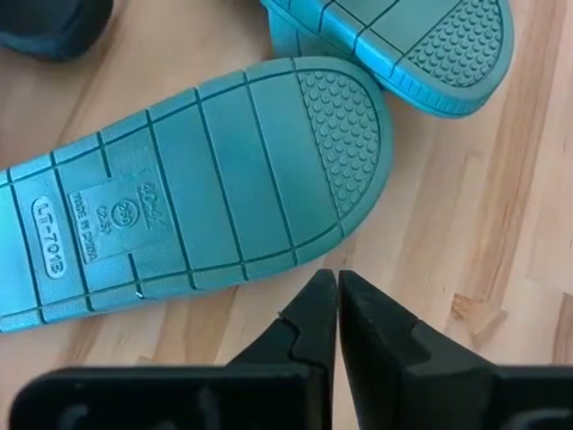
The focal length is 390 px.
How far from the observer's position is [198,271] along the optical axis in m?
0.181

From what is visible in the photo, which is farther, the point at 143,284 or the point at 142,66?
the point at 142,66

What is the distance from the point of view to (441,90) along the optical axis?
0.615ft

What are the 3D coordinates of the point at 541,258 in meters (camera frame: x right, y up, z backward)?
(0.177, -0.030, -0.259)

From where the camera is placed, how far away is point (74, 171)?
0.607 feet

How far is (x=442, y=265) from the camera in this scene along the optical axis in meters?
0.253

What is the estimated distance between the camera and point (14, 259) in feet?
0.607

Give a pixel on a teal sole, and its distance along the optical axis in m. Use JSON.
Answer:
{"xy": [166, 204], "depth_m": 0.183}

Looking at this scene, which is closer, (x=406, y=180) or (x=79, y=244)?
(x=79, y=244)

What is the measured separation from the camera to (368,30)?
0.637 feet

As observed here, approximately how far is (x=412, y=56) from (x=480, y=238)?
0.445 feet

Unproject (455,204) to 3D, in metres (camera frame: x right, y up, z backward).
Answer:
(0.116, 0.007, -0.260)

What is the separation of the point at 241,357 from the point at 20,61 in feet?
0.908

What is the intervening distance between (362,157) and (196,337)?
14.3 cm

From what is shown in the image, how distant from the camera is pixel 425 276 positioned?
250 mm

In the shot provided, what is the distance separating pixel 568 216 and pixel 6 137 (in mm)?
377

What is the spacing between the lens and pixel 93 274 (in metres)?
0.182
